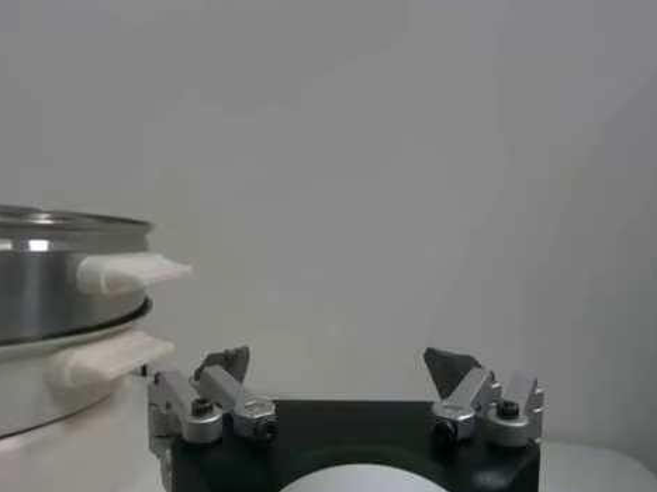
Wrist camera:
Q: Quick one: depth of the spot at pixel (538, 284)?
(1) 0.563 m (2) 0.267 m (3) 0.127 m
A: 1
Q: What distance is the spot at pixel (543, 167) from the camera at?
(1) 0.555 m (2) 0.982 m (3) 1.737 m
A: 1
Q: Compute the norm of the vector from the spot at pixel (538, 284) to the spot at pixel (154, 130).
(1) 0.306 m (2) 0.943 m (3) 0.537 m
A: 3
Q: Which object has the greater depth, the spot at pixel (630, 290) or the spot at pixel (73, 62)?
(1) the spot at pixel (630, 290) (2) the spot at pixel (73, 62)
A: 2
